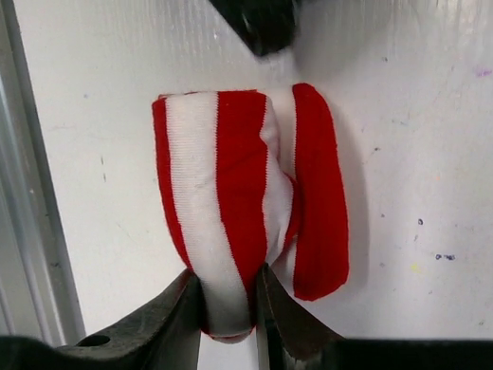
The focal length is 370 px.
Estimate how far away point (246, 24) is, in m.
0.097
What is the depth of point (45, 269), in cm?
20.9
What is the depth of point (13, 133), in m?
0.185
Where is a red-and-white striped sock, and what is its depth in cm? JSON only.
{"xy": [246, 204], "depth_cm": 11.8}
